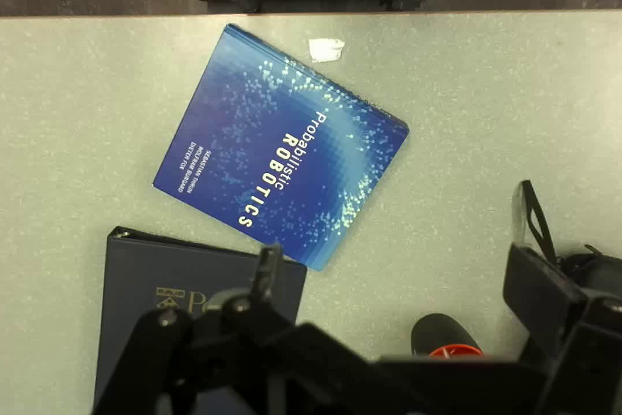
Question: Which side of the photo is the dark Penn binder @ (164, 271) not on, left or right? Return JSON.
Answer: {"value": "right"}

Question: Were this image turned on its side clockwise, would the blue book @ (284, 147) be shown below or above the dark Penn binder @ (164, 271)? Return JSON.
Answer: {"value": "below"}

